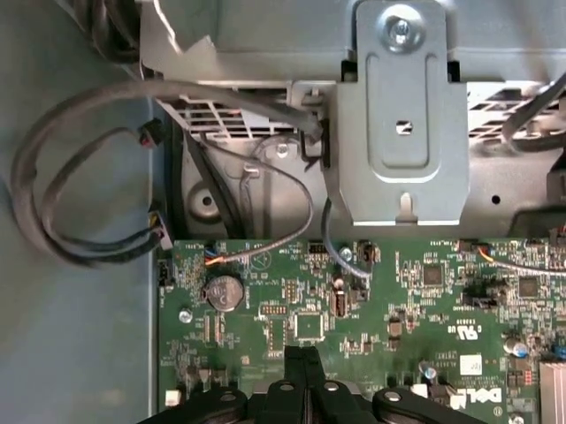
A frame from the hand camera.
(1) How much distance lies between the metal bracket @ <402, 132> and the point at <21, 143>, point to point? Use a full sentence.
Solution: Going straight from the metal bracket @ <402, 132> to the point at <21, 143> covers 120 millimetres.
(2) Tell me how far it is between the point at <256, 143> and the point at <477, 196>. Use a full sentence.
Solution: The real-world distance between the point at <256, 143> and the point at <477, 196> is approximately 146 millimetres.
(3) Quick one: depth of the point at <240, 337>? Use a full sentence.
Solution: The z-distance from the camera to the point at <240, 337> is 206 millimetres.
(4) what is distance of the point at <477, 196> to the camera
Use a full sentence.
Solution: The point at <477, 196> is at a depth of 224 millimetres.
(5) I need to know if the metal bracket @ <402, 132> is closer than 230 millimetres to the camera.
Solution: yes
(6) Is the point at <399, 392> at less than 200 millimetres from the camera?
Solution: yes
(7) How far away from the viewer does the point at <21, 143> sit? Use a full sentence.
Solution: In this image, the depth of the point at <21, 143> is roughly 94 millimetres.
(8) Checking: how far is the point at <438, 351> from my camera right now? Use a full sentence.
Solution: Looking through the camera, the point at <438, 351> is about 207 millimetres away.
